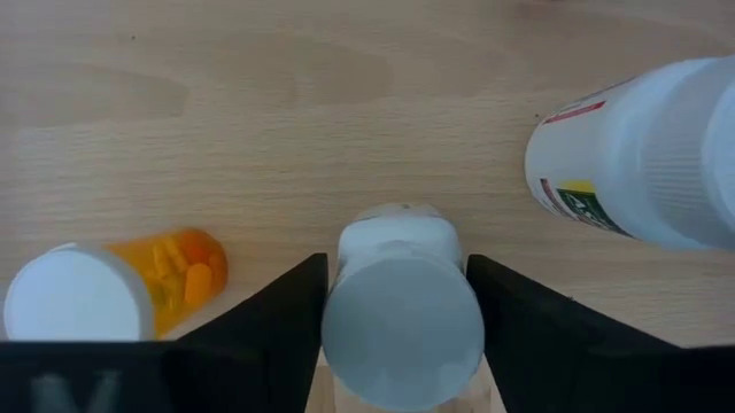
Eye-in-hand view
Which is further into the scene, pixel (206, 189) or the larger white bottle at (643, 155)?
Of pixel (206, 189) and the larger white bottle at (643, 155), the one farther from the camera is pixel (206, 189).

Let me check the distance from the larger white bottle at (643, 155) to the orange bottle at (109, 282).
Between the larger white bottle at (643, 155) and the orange bottle at (109, 282), the distance is 150 millimetres.

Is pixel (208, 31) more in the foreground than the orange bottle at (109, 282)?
nope

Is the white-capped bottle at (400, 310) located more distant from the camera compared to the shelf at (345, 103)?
nope

